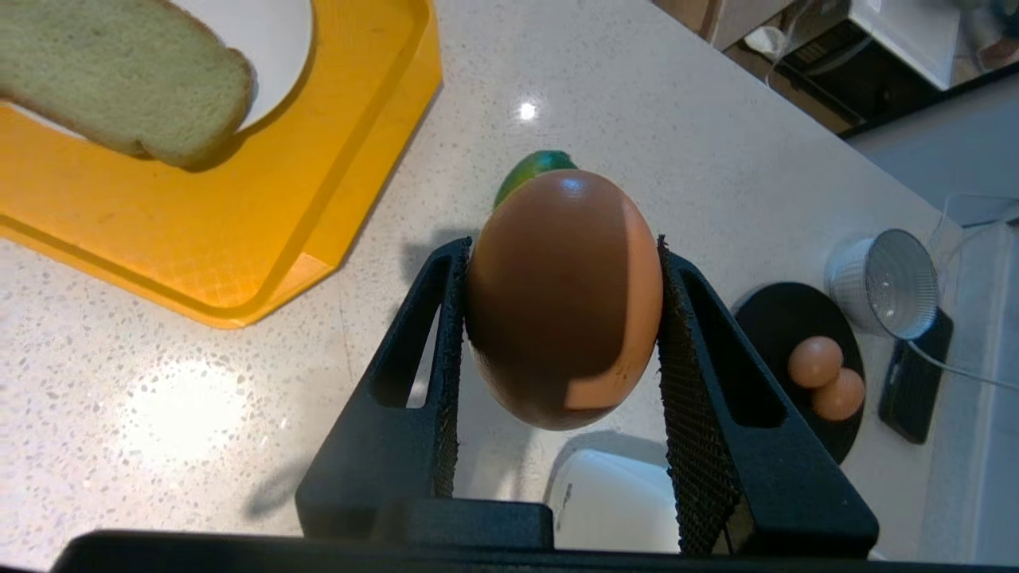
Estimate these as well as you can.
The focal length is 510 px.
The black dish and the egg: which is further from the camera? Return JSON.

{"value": "black dish"}

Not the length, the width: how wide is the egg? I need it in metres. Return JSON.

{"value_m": 0.039}

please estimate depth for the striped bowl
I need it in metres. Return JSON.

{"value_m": 0.549}

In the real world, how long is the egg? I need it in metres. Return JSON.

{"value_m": 0.056}

